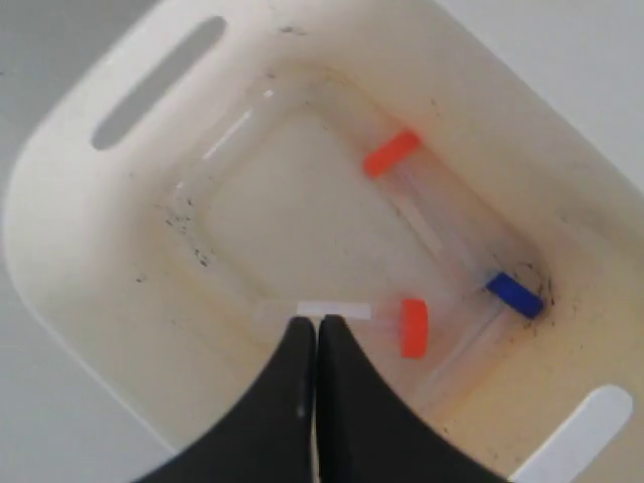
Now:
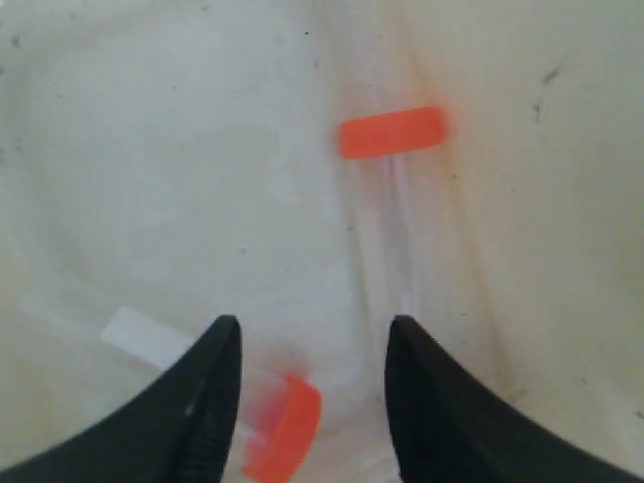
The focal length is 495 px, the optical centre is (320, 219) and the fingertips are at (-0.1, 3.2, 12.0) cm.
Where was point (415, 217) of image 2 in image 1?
[430, 190]
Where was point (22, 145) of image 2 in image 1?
[216, 246]
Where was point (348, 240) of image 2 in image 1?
[400, 220]
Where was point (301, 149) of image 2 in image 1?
[348, 184]
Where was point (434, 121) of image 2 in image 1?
[408, 136]
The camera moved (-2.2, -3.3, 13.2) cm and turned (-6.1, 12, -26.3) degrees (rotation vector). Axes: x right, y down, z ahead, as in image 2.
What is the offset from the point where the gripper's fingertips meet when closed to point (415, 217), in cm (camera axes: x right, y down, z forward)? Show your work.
In image 1: (430, 190)
Lens distortion: small
Corrected for the turn = (430, 190) rotated by (6.1, -12, 26.3) degrees = (342, 168)
Disparity in x = 342 - 415 = -73 px
Pixels from centre = 342 - 320 = 22 px
Depth = (focal length * move right - pixels from centre * move ahead) / disparity = (495 * (-2.2) - 22 * 13.2) / (-73) = (-1089 - 290.4) / (-73) = -1379.4 / (-73) = 18.9 cm
Right of the camera = (x - centre x) * depth / focal length = (415 - 320) * 18.9 / 495 = 3.6 cm
Down from the camera = (y - centre y) * depth / focal length = (217 - 219) * 18.9 / 495 = -0.1 cm
Offset = (right, down, depth) - fingertips = (3.6, -0.1, 18.9) - (-0.1, 3.2, 12.0) = (3.7, -3.3, 6.9) cm
Between the fingers? no
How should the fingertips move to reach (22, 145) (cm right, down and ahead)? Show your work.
In image 1: (216, 246)
Lens distortion: small
Corrected for the turn = (216, 246) rotated by (6.1, -12, 26.3) degrees = (115, 118)
Disparity in x = 115 - 22 = 93 px
Pixels from centre = 115 - 320 = -205 px
Depth = (focal length * move right - pixels from centre * move ahead) / disparity = (495 * (-2.2) - (-205) * 13.2) / 93 = (-1089 - (-2706)) / 93 = 1617 / 93 = 17.4 cm
Right of the camera ~ -10.3 cm
Down from the camera ~ -2.6 cm
Offset = (right, down, depth) - fingertips = (-10.3, -2.6, 17.4) - (-0.1, 3.2, 12.0) = (-10.2, -5.8, 5.4) cm
Between the fingers? no
